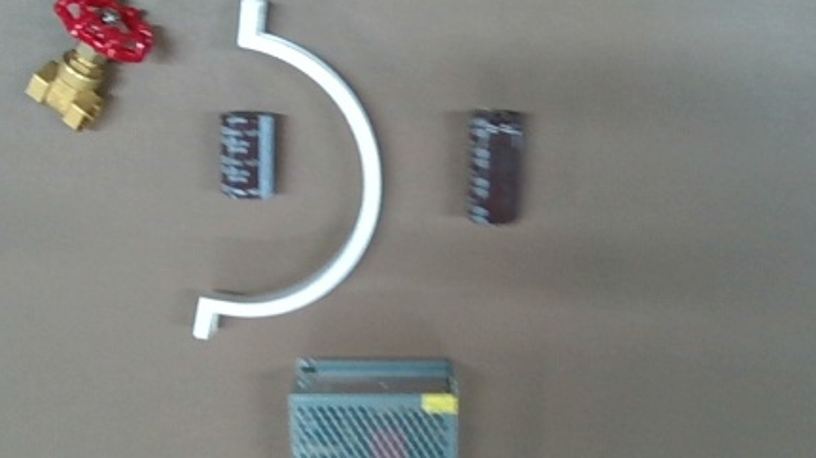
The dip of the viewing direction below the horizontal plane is 75°.
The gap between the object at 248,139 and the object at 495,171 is 0.107 metres.
